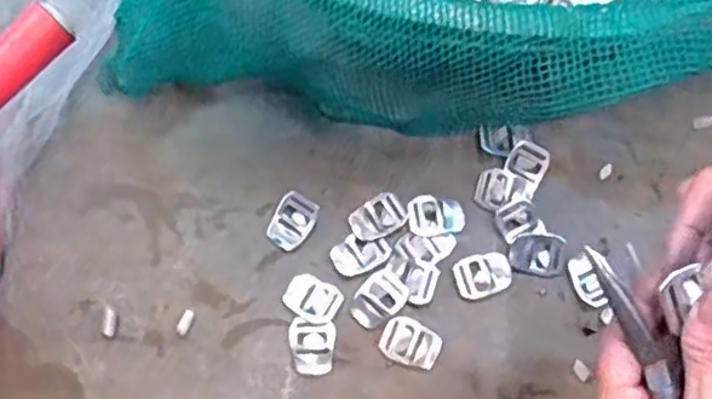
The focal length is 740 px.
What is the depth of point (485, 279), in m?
0.508
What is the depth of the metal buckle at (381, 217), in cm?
51.9
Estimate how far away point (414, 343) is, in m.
0.496
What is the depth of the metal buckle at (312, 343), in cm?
49.6
